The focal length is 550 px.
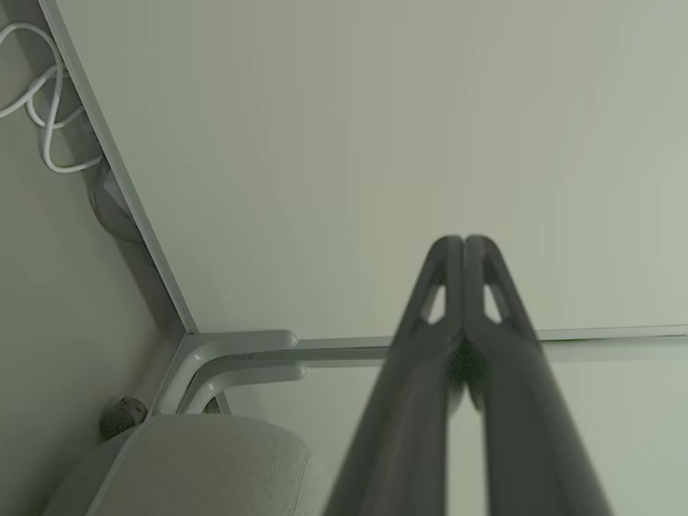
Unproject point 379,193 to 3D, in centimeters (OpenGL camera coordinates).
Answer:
(4.9, 9.1, -76.2)

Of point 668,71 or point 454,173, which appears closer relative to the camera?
point 668,71

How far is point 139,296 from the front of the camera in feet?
3.214

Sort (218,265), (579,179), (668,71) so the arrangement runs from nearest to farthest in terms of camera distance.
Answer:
1. (668,71)
2. (579,179)
3. (218,265)

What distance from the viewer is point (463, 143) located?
69.2 centimetres

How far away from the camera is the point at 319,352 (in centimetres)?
98.7

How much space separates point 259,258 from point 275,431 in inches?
10.09

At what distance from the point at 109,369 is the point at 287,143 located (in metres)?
0.441

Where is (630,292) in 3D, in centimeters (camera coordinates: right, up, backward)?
(45.2, -6.0, -79.5)

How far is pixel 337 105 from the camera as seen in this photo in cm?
69.2

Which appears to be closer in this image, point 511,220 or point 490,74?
point 490,74

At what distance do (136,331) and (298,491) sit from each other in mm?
430

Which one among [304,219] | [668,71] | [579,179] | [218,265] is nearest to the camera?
[668,71]

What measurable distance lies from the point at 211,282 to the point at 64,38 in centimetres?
39.0

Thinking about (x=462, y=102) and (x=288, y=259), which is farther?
(x=288, y=259)

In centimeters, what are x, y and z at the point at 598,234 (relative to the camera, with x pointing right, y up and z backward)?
(36.9, 3.3, -73.8)

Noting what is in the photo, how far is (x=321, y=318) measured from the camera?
934mm

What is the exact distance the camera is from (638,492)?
42.40 inches

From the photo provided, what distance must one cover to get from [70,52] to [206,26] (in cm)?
17.6

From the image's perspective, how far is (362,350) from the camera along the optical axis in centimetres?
96.9

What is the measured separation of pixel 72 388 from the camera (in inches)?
32.78

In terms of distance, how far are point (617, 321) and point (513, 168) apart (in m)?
0.348

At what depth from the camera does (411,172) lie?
0.732 m
